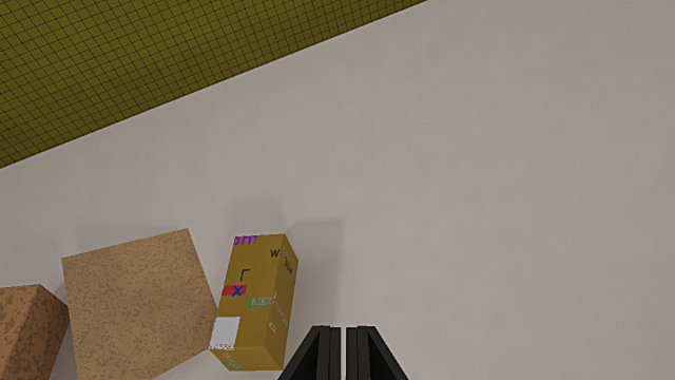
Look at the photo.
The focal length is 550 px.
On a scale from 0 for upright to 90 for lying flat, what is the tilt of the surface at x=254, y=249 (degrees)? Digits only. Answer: 90
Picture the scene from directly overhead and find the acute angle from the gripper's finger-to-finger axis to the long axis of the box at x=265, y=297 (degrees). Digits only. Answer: 86
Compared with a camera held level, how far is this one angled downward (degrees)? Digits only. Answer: 49
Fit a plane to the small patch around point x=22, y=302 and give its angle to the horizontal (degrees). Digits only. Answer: 0
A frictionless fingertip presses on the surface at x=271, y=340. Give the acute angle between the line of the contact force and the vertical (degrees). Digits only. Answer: 89
